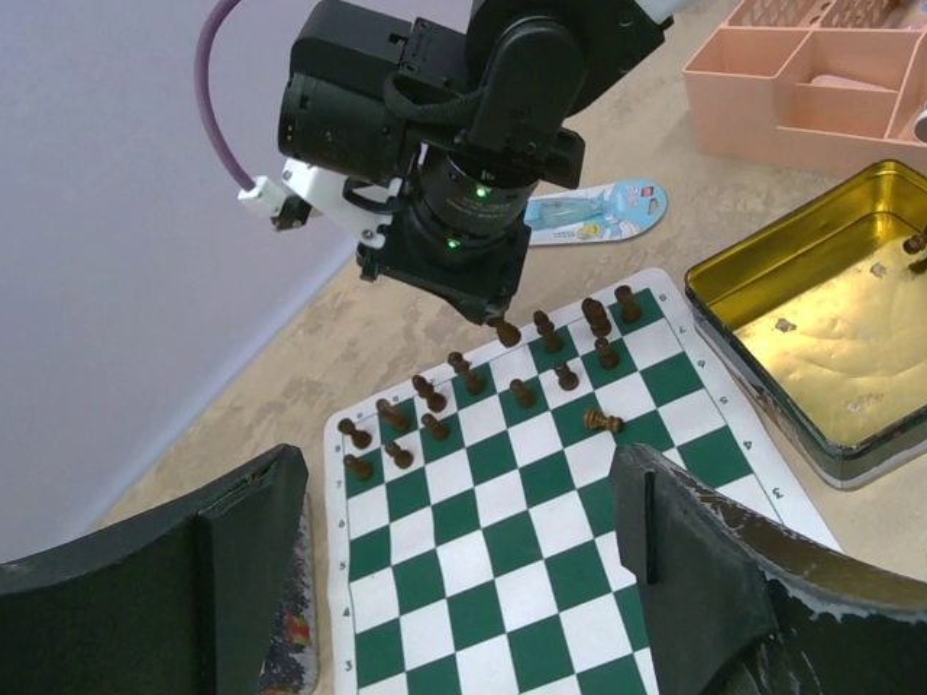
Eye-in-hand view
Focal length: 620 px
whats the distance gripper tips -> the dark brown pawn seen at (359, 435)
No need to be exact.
405 mm.
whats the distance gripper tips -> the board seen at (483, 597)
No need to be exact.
304 mm.
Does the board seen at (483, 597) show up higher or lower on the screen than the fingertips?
Lower.
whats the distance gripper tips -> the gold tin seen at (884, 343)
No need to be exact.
371 mm.
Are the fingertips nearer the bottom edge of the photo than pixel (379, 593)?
No.
